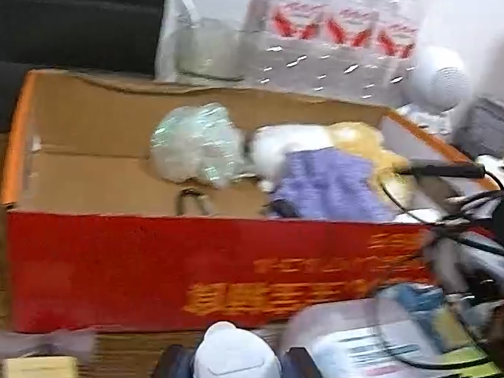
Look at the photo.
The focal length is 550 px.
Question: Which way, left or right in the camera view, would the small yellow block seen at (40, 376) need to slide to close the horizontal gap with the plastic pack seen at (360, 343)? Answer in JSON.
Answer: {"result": "right"}

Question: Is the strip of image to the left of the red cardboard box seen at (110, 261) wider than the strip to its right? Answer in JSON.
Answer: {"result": "no"}

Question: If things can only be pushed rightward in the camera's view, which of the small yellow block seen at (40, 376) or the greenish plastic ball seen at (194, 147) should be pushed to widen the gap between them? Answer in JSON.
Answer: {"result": "the greenish plastic ball"}

